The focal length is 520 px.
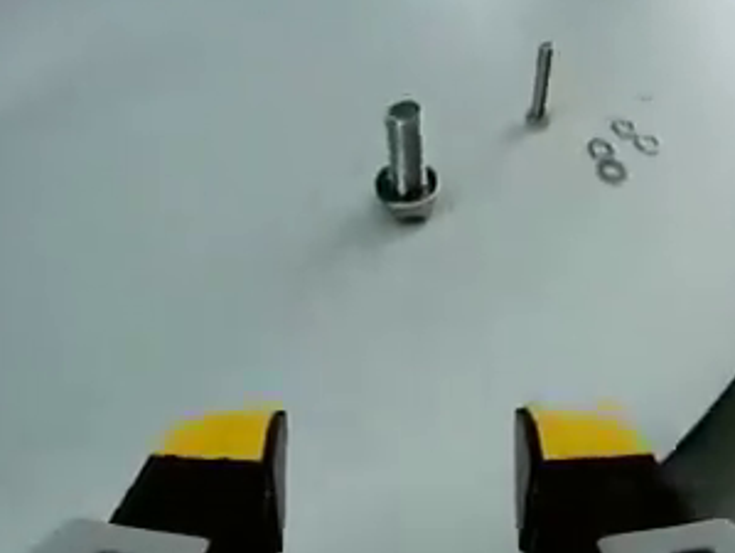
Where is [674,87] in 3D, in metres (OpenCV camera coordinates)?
(0.248, -0.143, 0.344)

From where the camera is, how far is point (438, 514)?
204 mm

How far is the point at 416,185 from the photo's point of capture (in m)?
0.279

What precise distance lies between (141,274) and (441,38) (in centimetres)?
30.1

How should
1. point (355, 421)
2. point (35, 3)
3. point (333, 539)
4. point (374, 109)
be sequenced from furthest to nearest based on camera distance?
point (35, 3), point (374, 109), point (355, 421), point (333, 539)

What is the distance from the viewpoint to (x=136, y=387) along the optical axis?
24.7 cm

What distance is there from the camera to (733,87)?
340mm

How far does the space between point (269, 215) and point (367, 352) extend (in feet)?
0.354

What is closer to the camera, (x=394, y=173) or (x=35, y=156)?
(x=394, y=173)

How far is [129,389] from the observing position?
9.66 inches

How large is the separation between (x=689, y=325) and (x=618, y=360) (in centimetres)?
4.8

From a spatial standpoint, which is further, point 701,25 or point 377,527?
point 701,25

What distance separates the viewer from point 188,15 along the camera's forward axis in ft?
1.537

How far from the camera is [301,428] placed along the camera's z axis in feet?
0.758

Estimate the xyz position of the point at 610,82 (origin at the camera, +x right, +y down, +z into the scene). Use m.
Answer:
(0.190, -0.145, 0.351)

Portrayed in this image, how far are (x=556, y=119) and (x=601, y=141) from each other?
36 millimetres

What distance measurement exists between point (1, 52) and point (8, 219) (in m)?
0.346

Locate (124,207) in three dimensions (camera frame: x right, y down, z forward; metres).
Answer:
(-0.162, -0.040, 0.317)

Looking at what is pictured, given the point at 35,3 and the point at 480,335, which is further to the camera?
the point at 35,3

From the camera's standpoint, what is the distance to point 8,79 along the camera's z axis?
44.5cm

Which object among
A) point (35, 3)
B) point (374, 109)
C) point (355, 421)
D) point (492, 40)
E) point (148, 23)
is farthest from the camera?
point (35, 3)

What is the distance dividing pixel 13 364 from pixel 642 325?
1.148ft

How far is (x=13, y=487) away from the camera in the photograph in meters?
0.213
